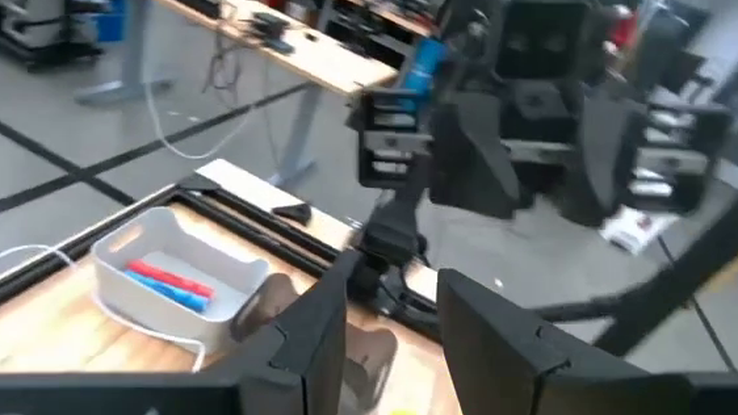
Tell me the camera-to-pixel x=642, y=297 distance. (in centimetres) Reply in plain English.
It's roughly 57.2 cm from the lens.

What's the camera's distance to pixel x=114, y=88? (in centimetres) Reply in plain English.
259.2 cm or so.

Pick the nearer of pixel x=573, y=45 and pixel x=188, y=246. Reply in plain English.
It looks like pixel x=573, y=45 is nearer.

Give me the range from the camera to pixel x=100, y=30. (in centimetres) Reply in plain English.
It's about 294.5 cm away.

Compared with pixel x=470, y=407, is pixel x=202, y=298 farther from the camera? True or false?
true

